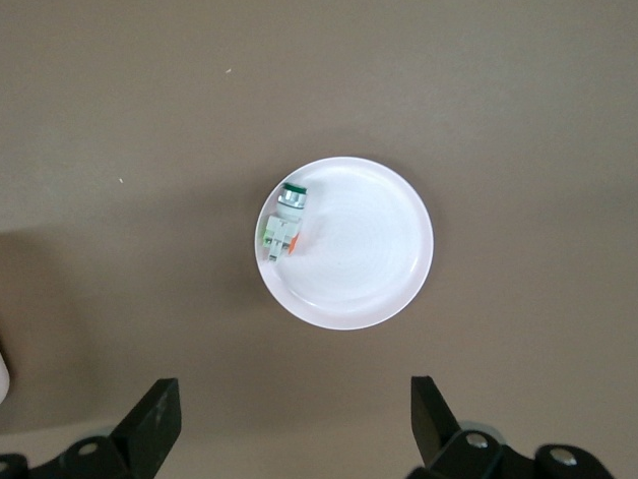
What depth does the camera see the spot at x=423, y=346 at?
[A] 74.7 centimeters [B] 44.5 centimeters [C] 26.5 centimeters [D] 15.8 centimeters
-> B
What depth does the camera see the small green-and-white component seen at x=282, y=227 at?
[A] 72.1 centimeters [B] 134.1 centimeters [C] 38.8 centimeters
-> C
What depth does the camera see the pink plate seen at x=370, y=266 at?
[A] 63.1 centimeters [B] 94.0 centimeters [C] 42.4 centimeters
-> C
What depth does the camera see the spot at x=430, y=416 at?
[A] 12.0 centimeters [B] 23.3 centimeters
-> A
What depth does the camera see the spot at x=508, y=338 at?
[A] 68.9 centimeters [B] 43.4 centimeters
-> B
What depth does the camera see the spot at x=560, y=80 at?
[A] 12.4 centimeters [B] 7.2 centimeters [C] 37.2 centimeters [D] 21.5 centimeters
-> C
